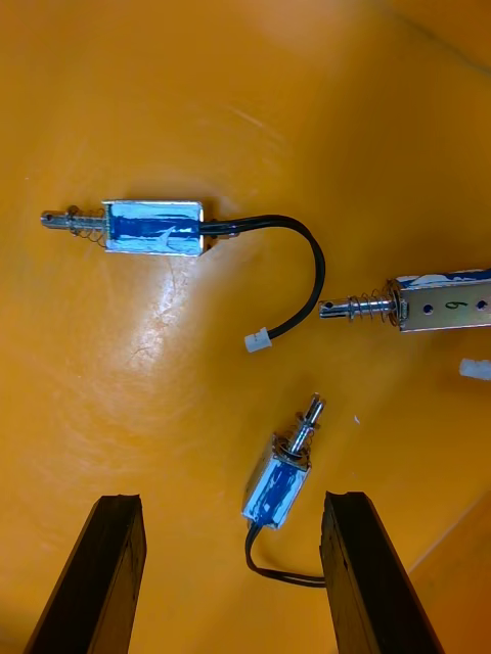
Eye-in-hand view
Relative to the camera, the surface at [159, 131] sits at a depth of 12.3 cm.
The photo places the surface at [195, 402] at a depth of 14.8 cm.
In this image, the depth of the surface at [133, 48] is roughly 11.7 cm.
Of the two, the surface at [123, 84] and the surface at [443, 501], the farther is the surface at [443, 501].
In camera coordinates, the surface at [80, 264] has a depth of 13.7 cm.
Relative to the camera, the surface at [351, 288] sits at a depth of 13.1 cm.
The 3D distance between the surface at [123, 84] and the surface at [443, 501] comes to 18.3 cm.
